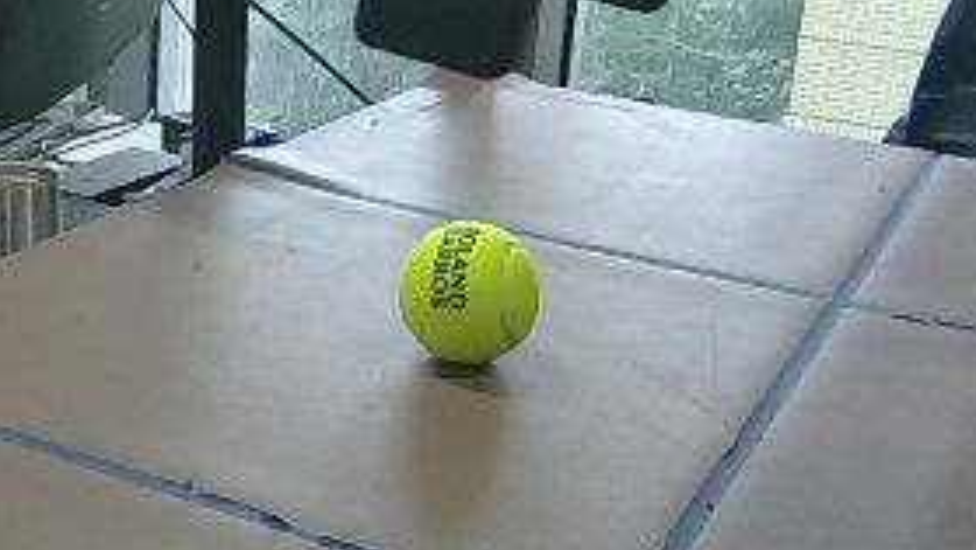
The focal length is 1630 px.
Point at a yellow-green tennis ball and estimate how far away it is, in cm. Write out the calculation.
Location: (474, 275)
Edge pixels: (468, 222), (468, 362)
Apparent size = 362 - 222 = 140 px
Physical size: about 6.8 cm
Depth = focal length * physical size / apparent size = 1630 * 6.8 / 140 = 79.2 cm
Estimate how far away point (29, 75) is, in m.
1.108
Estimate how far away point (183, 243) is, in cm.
94.3
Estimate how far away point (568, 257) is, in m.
0.972
